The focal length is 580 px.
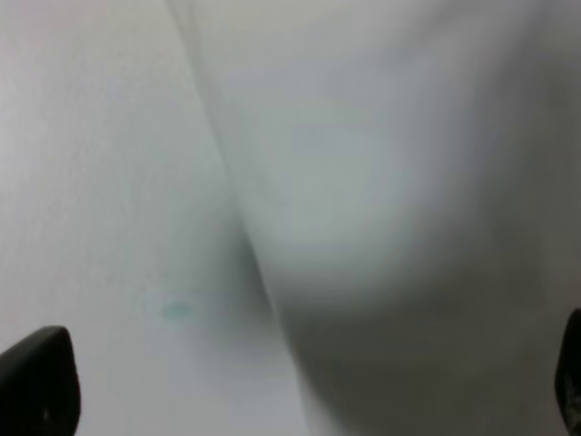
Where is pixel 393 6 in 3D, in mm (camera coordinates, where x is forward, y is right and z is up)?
(198, 35, 72)

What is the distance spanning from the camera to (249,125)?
200mm

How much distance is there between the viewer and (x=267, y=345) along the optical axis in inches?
8.58

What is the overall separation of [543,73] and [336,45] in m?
0.075

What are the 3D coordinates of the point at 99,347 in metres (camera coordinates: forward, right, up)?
(0.210, -0.068, -0.046)

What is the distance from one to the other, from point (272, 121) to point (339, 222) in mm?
44

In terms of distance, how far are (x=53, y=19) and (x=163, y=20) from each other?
3.4cm

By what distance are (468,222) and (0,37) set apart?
0.171m

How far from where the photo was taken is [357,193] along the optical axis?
8.26 inches

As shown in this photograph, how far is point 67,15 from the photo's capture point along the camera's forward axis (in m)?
0.186

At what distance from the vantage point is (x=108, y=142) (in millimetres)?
196

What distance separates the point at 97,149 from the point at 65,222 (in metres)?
0.028

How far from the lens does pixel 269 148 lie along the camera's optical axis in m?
0.203

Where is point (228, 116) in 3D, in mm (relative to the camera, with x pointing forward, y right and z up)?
(199, -21, 35)

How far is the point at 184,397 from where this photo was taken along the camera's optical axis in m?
0.218

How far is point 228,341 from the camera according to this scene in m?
0.216

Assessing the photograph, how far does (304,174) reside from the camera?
0.206m
